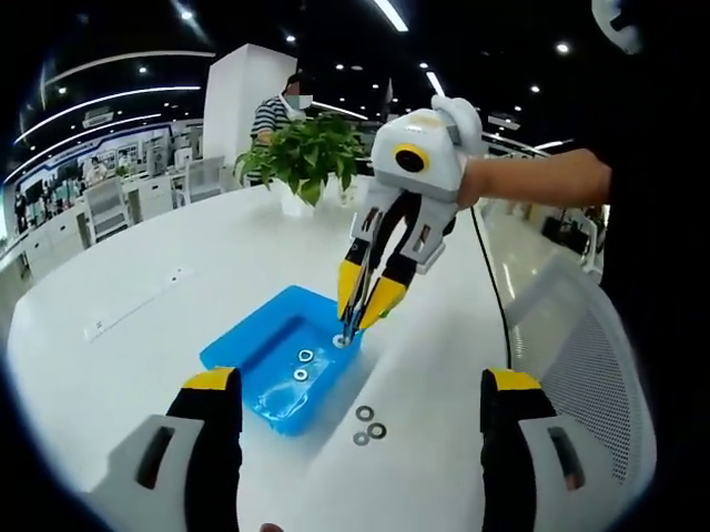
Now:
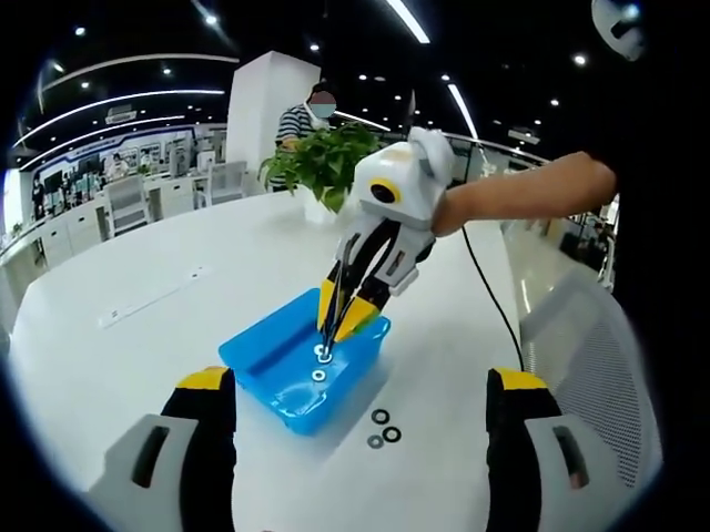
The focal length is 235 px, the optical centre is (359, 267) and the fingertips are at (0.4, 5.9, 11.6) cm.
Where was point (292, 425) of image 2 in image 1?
[277, 426]
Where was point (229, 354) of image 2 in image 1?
[210, 358]
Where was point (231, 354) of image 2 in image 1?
[212, 358]
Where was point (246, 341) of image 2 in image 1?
[227, 345]
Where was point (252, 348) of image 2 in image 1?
[233, 351]
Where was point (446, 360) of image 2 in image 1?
[432, 351]
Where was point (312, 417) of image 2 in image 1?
[296, 418]
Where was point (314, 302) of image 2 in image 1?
[294, 299]
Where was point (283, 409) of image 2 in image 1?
[266, 412]
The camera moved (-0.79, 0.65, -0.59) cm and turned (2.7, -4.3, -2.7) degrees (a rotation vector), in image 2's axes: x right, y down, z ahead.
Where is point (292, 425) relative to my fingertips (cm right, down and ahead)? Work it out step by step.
Match in image 1: (277, 426)
Lens distortion: too large to triangulate
Depth: about 16.1 cm
Right of the camera: about -5.7 cm
Down from the camera: about 13.5 cm
Offset = (right, down, depth) - fingertips = (-5.7, 13.5, 16.1) - (0.4, 5.9, 11.6) = (-6.1, 7.6, 4.5) cm
Between the fingers? no
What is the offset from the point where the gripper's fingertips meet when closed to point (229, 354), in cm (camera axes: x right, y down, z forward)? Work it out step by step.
Match in image 1: (210, 358)
Lens distortion: too large to triangulate
Depth: about 20.8 cm
Right of the camera: about -13.8 cm
Down from the camera: about 9.2 cm
Offset = (right, down, depth) - fingertips = (-13.8, 9.2, 20.8) - (0.4, 5.9, 11.6) = (-14.2, 3.3, 9.2) cm
Between the fingers? no
